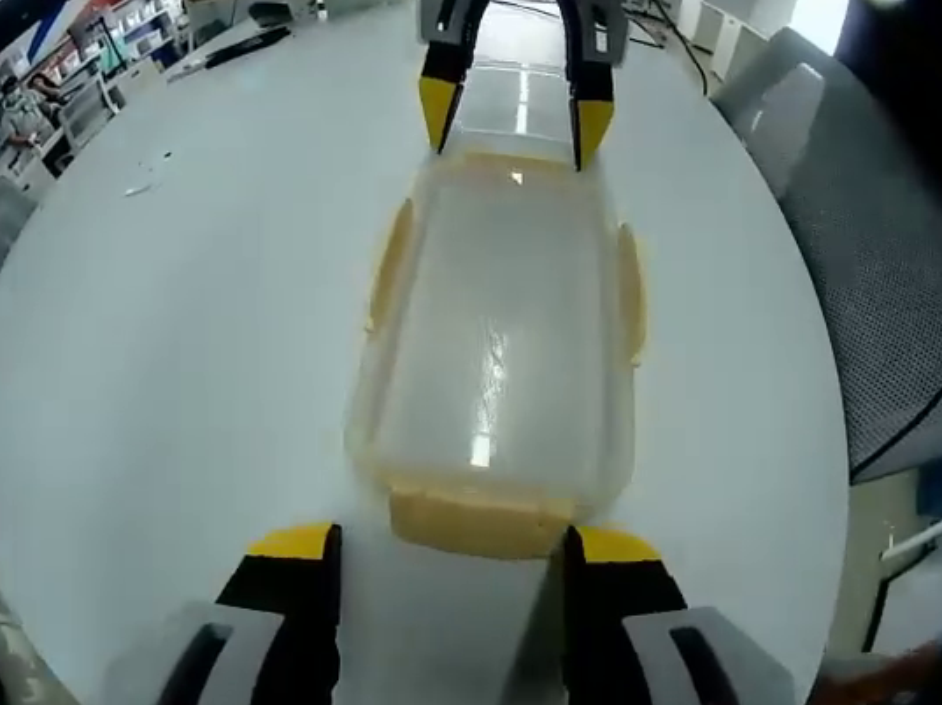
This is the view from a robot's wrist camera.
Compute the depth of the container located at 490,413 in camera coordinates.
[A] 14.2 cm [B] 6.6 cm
A
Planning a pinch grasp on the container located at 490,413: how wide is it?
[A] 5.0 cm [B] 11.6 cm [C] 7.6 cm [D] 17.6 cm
B
